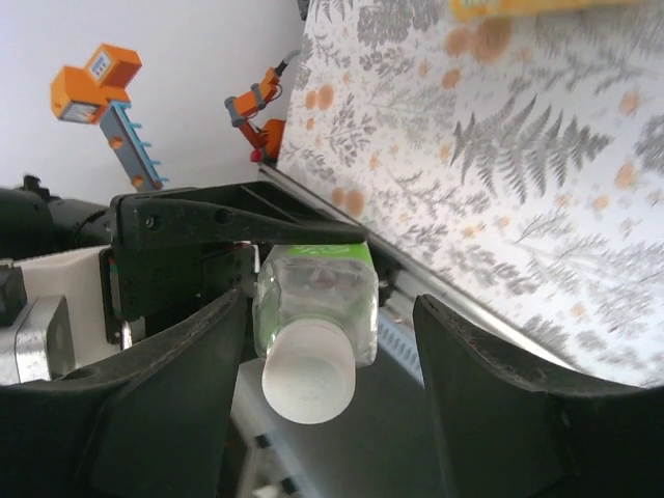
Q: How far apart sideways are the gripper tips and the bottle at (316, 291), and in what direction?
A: 0.2 inches to the left.
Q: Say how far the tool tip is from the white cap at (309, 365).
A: ~1.0 inches.
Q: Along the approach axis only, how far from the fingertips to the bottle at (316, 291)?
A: ~0.4 inches.
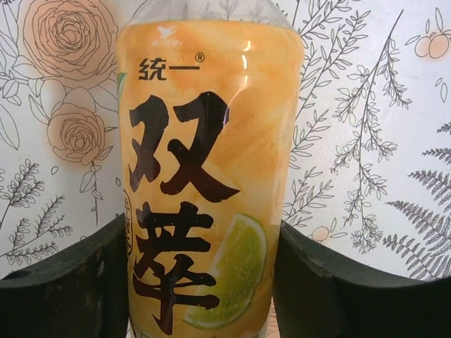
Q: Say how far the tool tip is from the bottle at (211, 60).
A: ~3.4 inches.
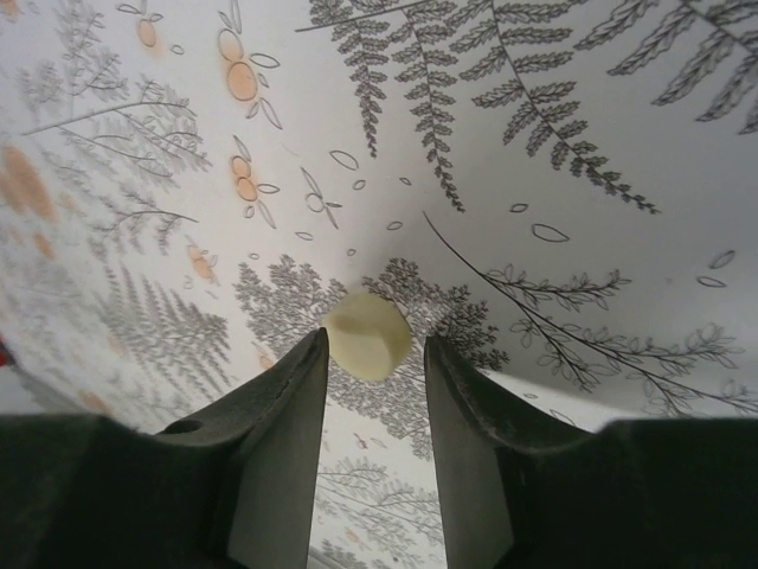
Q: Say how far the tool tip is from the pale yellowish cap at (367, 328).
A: ~0.2 inches.
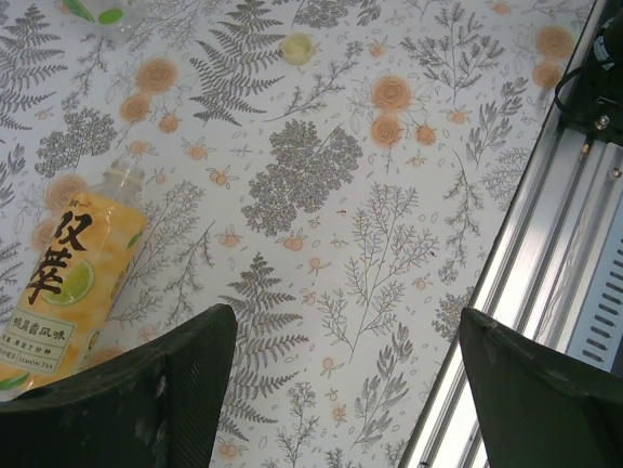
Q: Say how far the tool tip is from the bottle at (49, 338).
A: ~10.8 inches.
